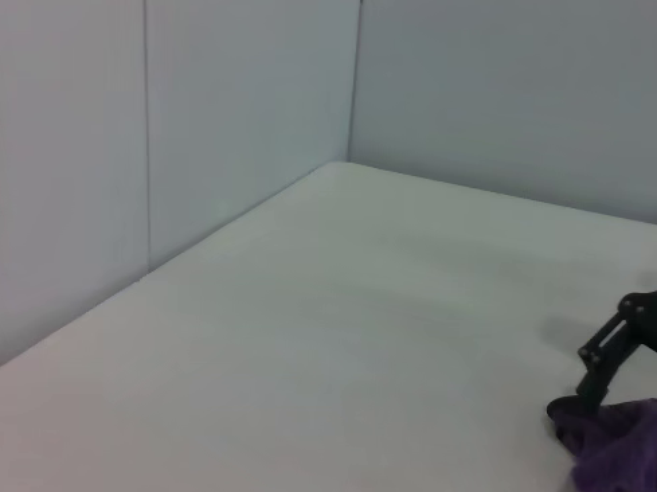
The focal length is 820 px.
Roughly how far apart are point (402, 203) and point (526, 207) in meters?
0.137

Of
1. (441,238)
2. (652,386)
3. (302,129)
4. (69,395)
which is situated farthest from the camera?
(302,129)

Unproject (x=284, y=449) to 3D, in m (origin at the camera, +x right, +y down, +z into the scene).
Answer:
(-0.026, 0.119, 0.481)

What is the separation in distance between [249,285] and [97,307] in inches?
4.71

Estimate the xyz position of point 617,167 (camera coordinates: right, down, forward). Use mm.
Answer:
(312, -85, 878)

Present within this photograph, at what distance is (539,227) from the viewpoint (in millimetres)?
834

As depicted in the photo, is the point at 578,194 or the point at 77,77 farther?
the point at 578,194

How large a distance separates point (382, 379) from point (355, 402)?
0.035 m

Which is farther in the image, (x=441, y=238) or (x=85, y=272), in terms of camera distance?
(x=441, y=238)

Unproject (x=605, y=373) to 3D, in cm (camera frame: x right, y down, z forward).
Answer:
(16.5, 7.6, 48.5)

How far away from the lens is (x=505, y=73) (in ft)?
2.924

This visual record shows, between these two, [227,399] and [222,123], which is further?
[222,123]

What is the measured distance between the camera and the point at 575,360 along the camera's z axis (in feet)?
1.963

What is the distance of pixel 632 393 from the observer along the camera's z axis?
1.849 feet

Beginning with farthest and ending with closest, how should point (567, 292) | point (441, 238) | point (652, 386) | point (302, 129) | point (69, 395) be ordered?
point (302, 129) → point (441, 238) → point (567, 292) → point (652, 386) → point (69, 395)

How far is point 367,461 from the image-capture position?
47.5cm

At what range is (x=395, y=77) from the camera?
94.4 cm

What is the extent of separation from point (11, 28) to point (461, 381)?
361 millimetres

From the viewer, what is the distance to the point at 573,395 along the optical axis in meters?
0.525

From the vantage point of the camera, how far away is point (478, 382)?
561 mm

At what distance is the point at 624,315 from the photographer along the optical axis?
479mm

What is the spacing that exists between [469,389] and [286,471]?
15.2 cm

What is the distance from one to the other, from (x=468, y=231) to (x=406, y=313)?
0.196m
